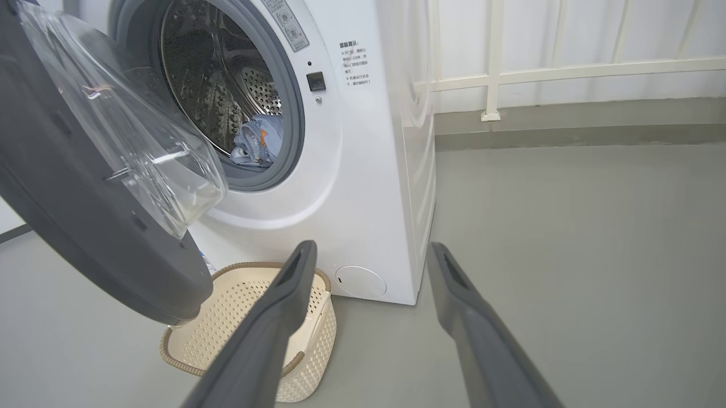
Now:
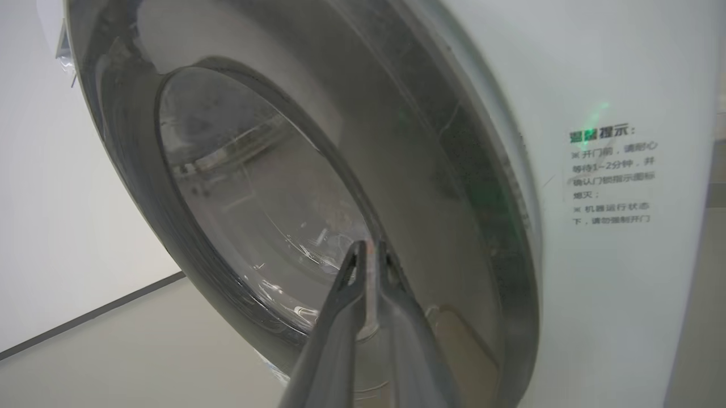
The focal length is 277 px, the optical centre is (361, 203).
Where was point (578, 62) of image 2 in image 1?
[341, 20]
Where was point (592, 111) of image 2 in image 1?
[347, 38]
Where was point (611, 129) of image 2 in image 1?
[351, 42]
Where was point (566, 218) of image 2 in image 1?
[344, 82]
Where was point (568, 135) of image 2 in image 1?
[339, 44]
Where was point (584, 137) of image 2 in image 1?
[344, 45]
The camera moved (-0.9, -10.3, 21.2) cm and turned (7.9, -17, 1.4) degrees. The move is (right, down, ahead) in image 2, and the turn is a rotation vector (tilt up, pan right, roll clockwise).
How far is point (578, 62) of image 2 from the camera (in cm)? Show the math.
Match in image 1: (341, 20)
Lens distortion: too large to triangulate
Depth ~ 8.8 cm
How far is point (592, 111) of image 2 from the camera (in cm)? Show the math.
Match in image 1: (347, 38)
Lens distortion: too large to triangulate
Depth ~ 9.1 cm
